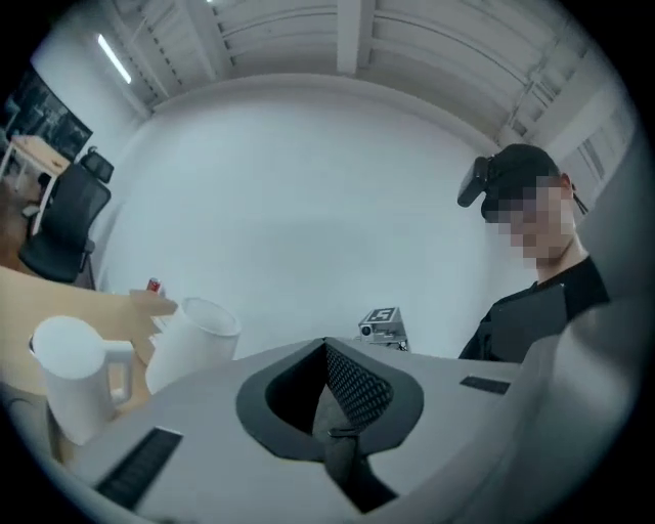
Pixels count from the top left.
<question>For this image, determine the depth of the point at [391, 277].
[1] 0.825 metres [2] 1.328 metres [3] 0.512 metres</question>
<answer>3</answer>
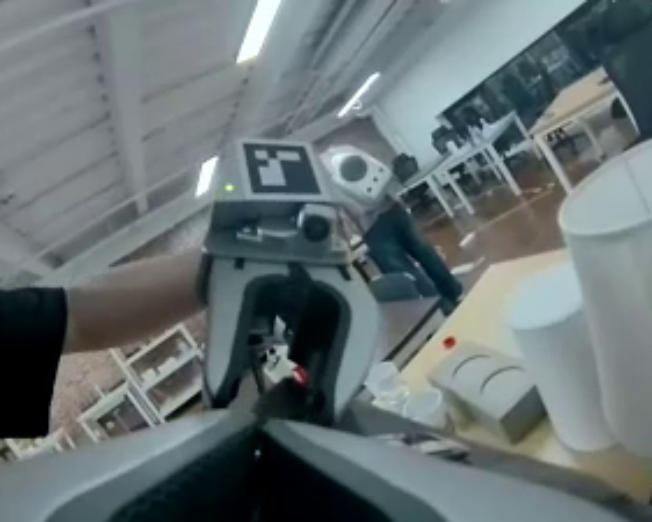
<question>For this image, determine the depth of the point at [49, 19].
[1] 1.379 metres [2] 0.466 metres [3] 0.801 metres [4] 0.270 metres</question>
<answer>1</answer>
